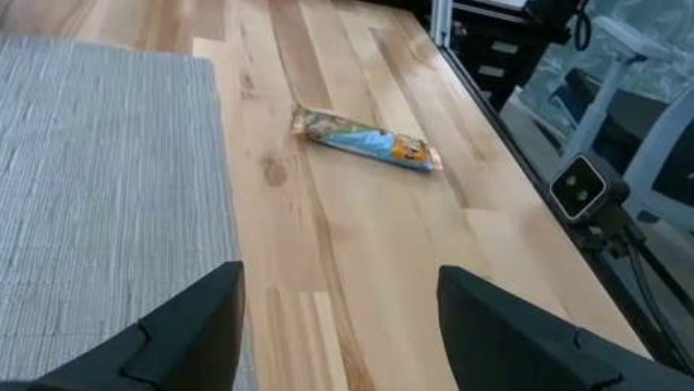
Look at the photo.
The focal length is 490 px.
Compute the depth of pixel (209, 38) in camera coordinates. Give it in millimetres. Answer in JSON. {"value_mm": 481}
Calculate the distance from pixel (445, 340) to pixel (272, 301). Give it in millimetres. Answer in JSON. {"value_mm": 181}
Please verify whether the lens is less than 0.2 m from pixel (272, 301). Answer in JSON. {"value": false}
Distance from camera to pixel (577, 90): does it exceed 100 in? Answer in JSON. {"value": false}
